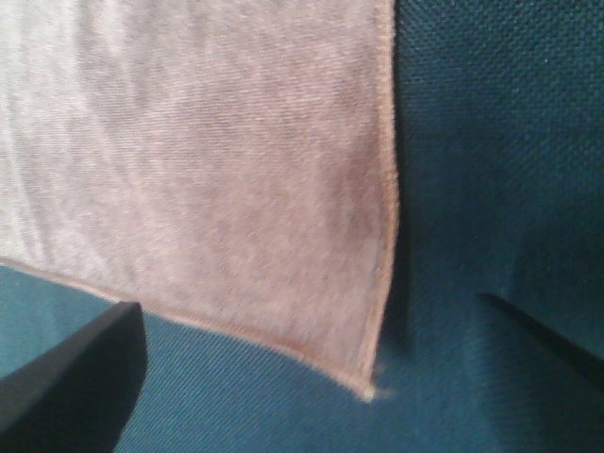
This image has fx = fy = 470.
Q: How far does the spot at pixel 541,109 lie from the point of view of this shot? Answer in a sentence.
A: I'd say 0.125 m.
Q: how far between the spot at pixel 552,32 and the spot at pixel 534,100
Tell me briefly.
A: Best guess: 0.017 m.
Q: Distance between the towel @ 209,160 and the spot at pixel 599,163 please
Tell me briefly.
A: Roughly 0.136 m in a straight line.
